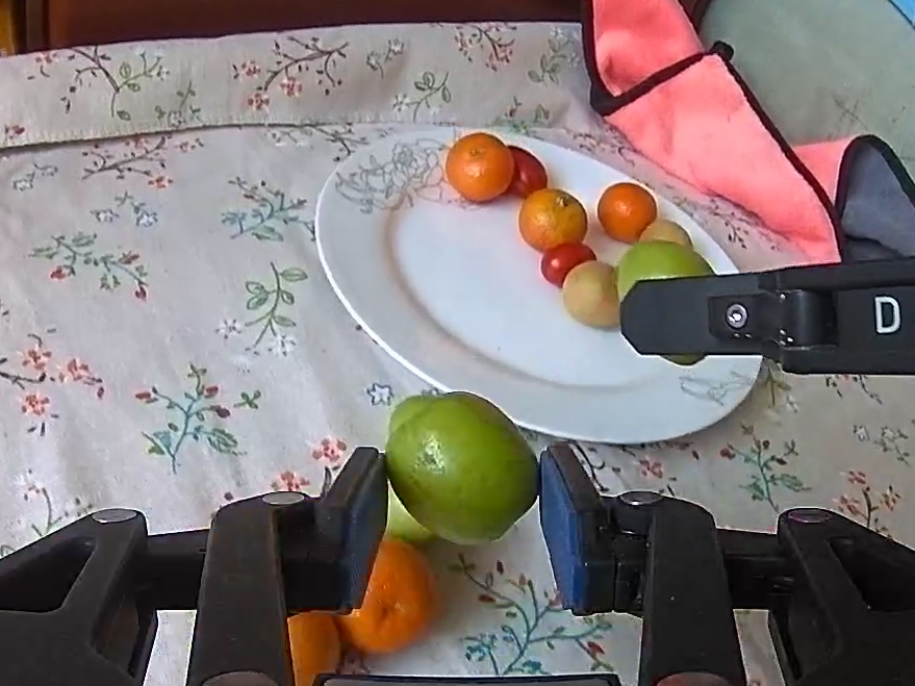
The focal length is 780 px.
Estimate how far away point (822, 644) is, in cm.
6.9
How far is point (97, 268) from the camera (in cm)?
27.9
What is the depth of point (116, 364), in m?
0.252
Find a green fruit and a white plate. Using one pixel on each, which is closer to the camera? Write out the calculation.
Green fruit: at (459, 467), depth: about 13.9 cm
White plate: at (436, 275), depth: about 32.2 cm
Compare the depths: 13.9 < 32.2
Closer: green fruit
